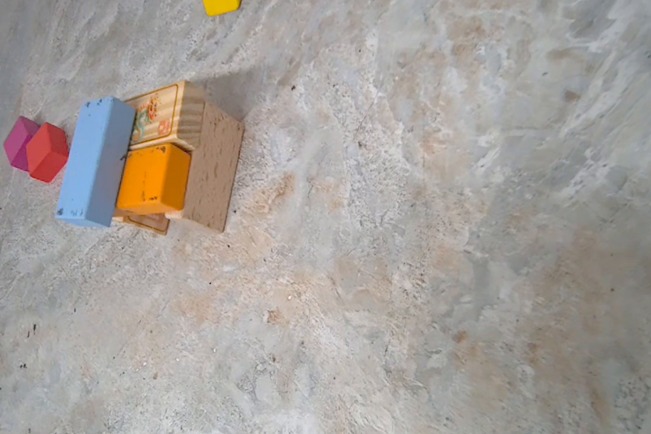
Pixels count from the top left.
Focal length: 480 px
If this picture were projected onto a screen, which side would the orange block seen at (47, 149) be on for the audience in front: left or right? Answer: left
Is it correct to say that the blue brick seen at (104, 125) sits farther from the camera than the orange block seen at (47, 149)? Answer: no
